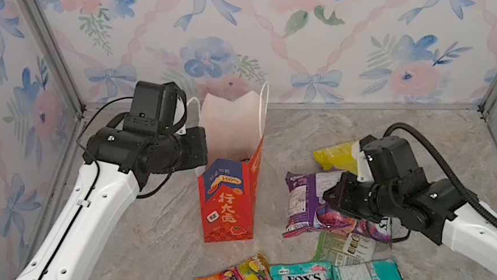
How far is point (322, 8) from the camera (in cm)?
103.8
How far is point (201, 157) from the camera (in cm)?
70.0
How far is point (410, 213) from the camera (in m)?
0.59
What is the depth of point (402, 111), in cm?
122.8
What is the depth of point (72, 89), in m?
1.20
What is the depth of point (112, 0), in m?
1.01
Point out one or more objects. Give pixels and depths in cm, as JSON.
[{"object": "red paper gift bag", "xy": [229, 181], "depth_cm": 82.0}]
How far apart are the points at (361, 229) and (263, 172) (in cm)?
28.3
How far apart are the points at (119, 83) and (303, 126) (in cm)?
53.3
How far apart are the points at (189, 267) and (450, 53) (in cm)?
85.8
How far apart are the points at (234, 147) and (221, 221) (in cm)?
18.3
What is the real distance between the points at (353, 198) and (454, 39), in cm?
63.0
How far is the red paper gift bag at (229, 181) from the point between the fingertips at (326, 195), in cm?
18.9
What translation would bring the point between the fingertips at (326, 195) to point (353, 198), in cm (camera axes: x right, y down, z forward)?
3.0, -0.6, -10.5
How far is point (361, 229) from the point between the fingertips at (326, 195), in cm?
18.0
